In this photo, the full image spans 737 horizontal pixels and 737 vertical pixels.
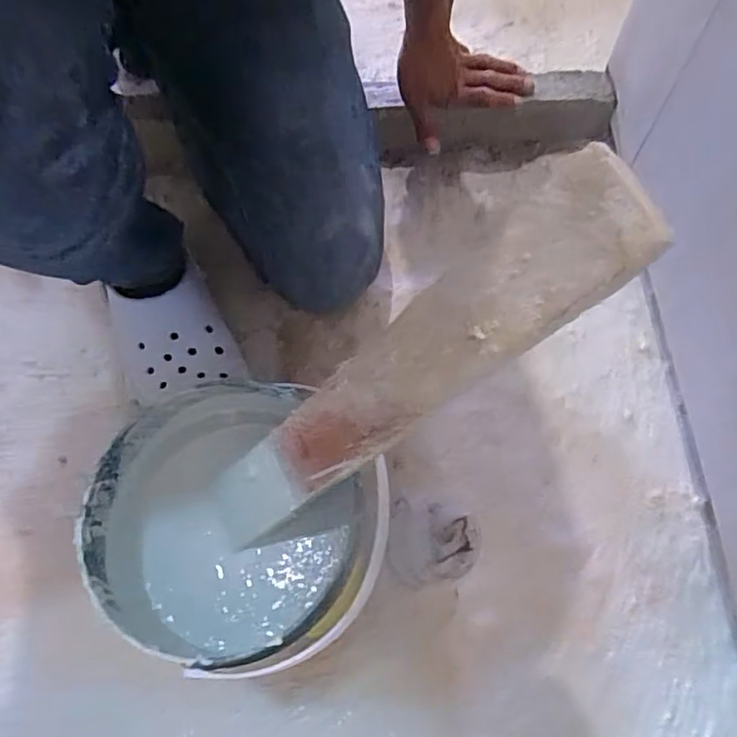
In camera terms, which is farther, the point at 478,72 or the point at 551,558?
the point at 478,72

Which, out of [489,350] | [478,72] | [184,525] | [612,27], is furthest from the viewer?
[612,27]

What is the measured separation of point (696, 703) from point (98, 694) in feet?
1.687

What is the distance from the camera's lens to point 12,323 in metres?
0.652

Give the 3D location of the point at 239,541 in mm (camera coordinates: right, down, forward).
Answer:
(-89, 118, 409)

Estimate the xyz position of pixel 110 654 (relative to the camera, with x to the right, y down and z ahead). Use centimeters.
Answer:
(-24.0, 26.6, 55.4)

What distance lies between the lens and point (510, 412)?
1.936 ft

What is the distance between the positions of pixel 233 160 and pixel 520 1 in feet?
1.909

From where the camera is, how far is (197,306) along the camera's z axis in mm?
581

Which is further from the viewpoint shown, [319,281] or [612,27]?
[612,27]

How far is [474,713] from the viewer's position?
1.634ft

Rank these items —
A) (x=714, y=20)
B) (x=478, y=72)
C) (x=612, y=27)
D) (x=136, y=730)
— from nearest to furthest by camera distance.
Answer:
(x=714, y=20) < (x=136, y=730) < (x=478, y=72) < (x=612, y=27)

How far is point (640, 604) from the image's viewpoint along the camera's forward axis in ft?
1.719

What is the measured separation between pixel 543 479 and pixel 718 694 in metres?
0.217

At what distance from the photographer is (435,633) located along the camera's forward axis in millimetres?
524

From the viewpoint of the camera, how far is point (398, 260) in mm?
673

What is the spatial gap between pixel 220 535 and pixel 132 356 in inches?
9.93

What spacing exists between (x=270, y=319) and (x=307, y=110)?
22.8 cm

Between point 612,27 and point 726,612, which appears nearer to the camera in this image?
point 726,612

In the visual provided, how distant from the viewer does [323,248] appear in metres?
0.533

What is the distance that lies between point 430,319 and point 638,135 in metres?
0.462

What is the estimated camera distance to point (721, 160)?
48.1cm

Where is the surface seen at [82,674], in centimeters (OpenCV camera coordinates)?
(-25.9, 27.7, 53.9)
